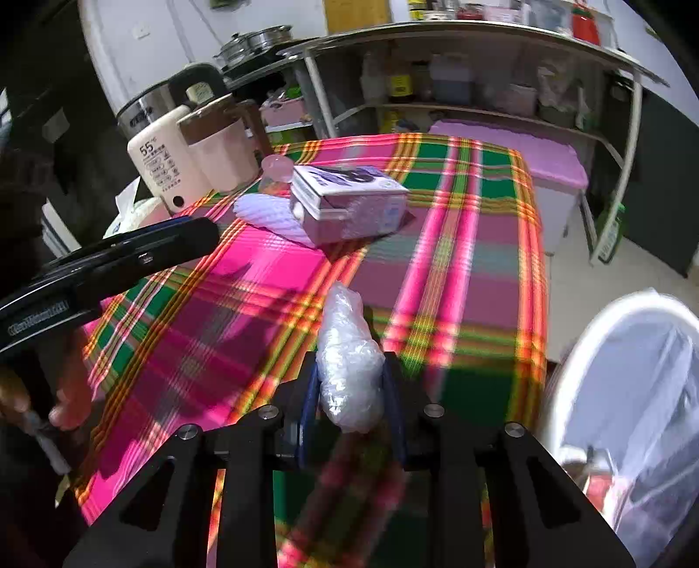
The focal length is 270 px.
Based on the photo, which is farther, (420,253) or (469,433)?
(420,253)

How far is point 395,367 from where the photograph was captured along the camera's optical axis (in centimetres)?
10.4

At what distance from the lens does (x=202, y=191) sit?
0.359 metres

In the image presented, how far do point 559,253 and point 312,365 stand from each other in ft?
3.246

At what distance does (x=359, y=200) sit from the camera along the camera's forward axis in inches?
6.47

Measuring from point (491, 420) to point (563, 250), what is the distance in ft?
3.139

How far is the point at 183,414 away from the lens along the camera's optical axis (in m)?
0.143

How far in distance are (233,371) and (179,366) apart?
2.16 inches

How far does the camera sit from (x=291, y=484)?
10.7 centimetres

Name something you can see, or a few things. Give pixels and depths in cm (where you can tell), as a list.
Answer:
- bench [459,280]: 15.9 cm
- white trash bin [581,345]

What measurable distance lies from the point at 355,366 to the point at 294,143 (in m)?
0.384

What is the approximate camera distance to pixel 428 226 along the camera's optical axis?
0.642 ft

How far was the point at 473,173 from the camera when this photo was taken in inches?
9.07

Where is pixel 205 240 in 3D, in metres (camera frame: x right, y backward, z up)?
(-0.066, -0.111, 0.025)

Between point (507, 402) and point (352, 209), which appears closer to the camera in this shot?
point (507, 402)

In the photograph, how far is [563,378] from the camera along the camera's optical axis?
0.319 ft

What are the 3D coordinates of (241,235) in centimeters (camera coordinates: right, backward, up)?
(-10.8, -25.4, 6.0)

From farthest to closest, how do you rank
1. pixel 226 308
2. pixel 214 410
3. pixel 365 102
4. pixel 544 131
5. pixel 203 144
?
pixel 365 102
pixel 544 131
pixel 203 144
pixel 226 308
pixel 214 410
